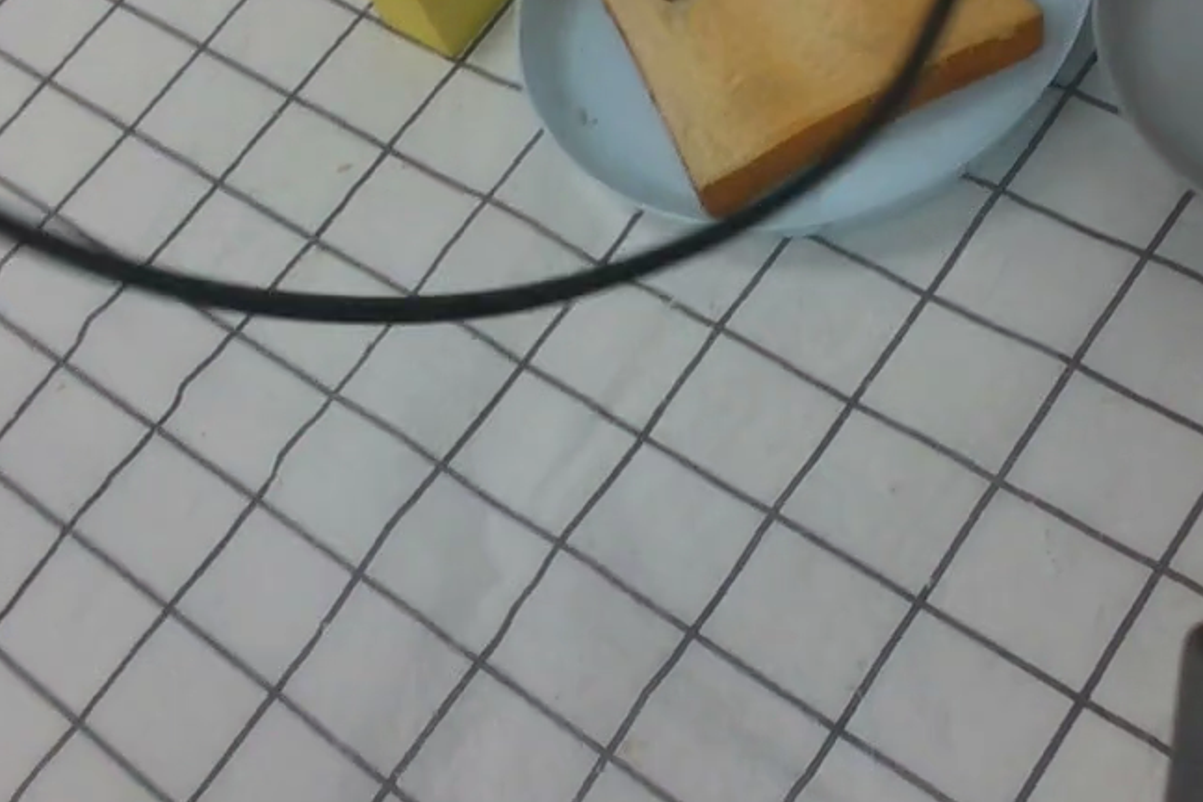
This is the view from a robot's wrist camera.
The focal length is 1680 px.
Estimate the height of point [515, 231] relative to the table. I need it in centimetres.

roughly 0.0 centimeters

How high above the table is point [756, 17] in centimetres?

roughly 1.8 centimeters

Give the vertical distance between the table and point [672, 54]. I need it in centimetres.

roughly 1.9 centimeters

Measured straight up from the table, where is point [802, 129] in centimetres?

roughly 1.7 centimeters

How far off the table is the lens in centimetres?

roughly 42.7 centimeters

